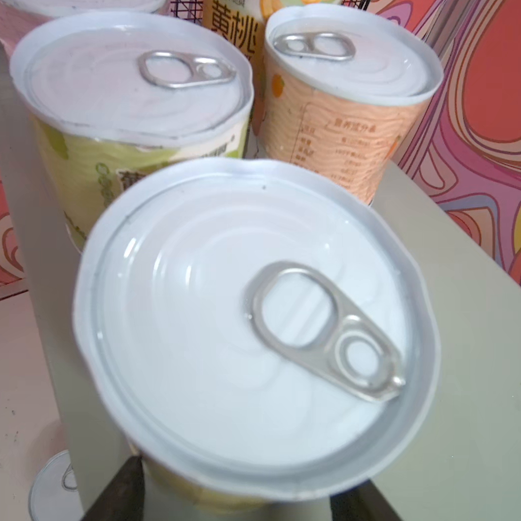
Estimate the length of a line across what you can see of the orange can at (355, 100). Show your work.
Real size ≈ 6.4 cm
Opposite edges: (265, 58), (411, 127)
Size in pixels = √((411 - 265)² + (127 - 58)²) = 161 px
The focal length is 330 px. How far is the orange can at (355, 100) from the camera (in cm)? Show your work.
Depth = focal length × real size / size in pixels = 330 × 6.4 / 161 = 13.1 cm
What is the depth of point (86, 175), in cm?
10.0
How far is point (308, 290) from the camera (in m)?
0.08
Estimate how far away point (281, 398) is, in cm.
6.4
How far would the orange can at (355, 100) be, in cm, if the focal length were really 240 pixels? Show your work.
Depth = focal length × real size / size in pixels = 240 × 6.4 / 161 = 9.5 cm
